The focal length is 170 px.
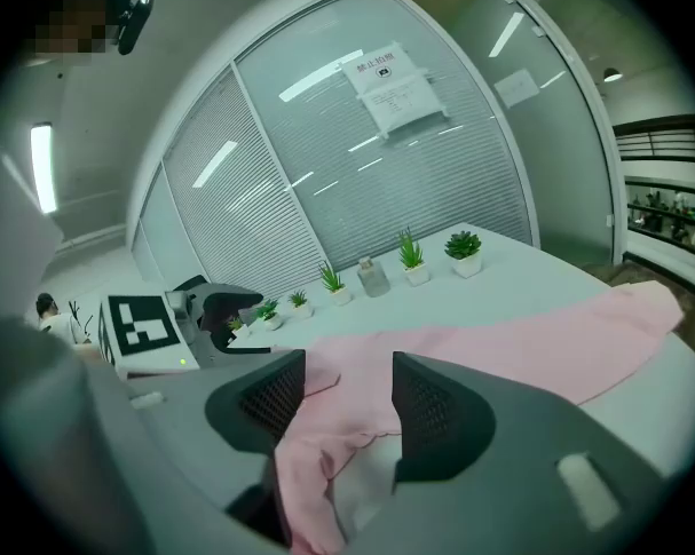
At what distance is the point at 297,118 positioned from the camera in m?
0.675

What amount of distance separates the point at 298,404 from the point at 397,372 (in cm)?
6.0

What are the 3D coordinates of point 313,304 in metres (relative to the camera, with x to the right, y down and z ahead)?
(-0.123, 0.099, 0.609)

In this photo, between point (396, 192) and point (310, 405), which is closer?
point (310, 405)

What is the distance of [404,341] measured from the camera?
0.250 metres

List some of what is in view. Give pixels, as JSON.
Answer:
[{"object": "pink cloth", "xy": [307, 441]}]

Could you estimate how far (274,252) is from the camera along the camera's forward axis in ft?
3.308

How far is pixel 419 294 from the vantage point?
0.350 metres

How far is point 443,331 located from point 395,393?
0.582 feet

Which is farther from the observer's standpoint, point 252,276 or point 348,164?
point 252,276

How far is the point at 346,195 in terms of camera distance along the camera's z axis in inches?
31.27

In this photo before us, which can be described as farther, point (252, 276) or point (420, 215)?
point (252, 276)

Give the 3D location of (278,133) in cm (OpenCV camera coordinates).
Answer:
(-37.3, -77.2, 72.4)

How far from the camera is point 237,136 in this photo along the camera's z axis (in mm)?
758

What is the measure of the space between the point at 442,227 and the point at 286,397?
2.874 ft

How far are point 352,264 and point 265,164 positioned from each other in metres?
0.751

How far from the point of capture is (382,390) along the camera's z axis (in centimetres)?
19.0

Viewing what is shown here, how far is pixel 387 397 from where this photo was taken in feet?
0.590
